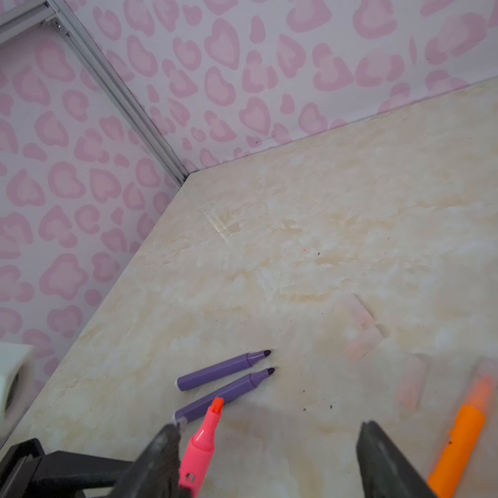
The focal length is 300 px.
[request] Where would you grab the orange pen at (446, 475), its right or left side, to pull it in toward the middle of the image?
[reply] left
[request] Picture a shutter sliding down over the image from the top. Which gets covered first: the purple pen at (238, 363) or the orange pen at (446, 475)?
[reply] the purple pen
[request] Of the orange pen at (446, 475) and the purple pen at (238, 363), how many sit further left in the photo than the purple pen at (238, 363): none or one?
[reply] none
